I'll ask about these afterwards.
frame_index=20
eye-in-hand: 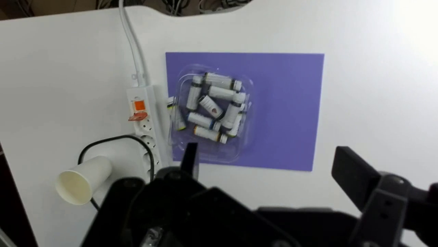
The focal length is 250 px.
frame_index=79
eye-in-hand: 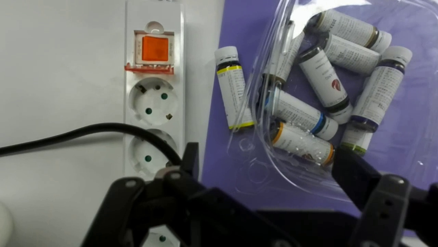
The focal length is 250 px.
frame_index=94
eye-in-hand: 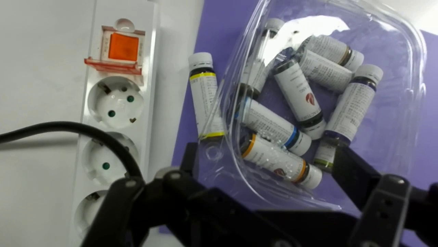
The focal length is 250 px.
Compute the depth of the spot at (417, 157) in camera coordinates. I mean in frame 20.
528 millimeters.
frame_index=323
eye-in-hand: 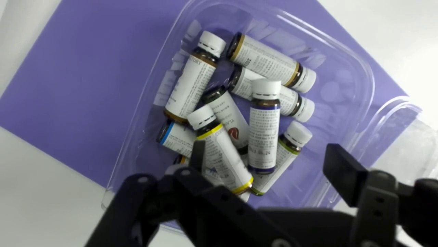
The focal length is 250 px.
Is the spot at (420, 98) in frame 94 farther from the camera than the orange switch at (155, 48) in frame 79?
Yes.
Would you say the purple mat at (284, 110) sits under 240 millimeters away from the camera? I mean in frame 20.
No.
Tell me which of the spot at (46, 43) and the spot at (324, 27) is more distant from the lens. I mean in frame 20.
The spot at (46, 43).
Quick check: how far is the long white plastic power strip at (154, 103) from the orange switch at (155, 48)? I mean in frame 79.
46 millimeters.
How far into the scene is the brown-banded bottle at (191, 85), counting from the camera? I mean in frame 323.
205 millimeters.
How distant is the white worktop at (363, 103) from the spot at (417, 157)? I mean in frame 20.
168 millimeters.
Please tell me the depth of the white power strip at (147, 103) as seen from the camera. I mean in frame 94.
195 millimeters.
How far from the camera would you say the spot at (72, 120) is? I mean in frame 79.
238 millimeters.
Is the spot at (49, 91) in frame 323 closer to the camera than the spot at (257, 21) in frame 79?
Yes.
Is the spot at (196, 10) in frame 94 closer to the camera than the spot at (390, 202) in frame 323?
No.
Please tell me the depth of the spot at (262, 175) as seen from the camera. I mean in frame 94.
241 millimeters.
